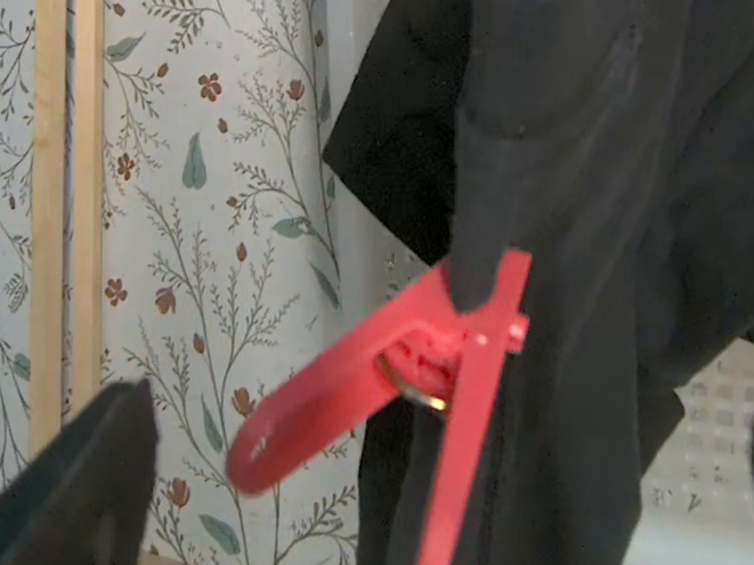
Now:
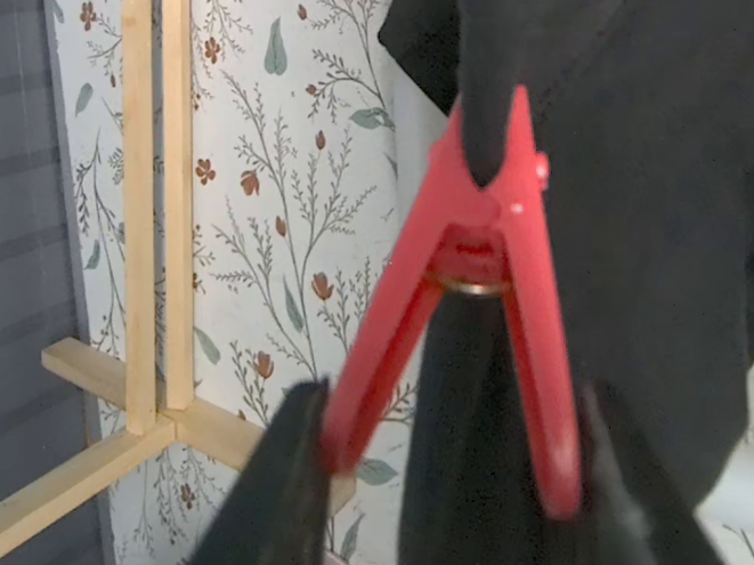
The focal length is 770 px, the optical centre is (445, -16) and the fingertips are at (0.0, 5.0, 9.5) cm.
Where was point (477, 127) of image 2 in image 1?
[466, 268]
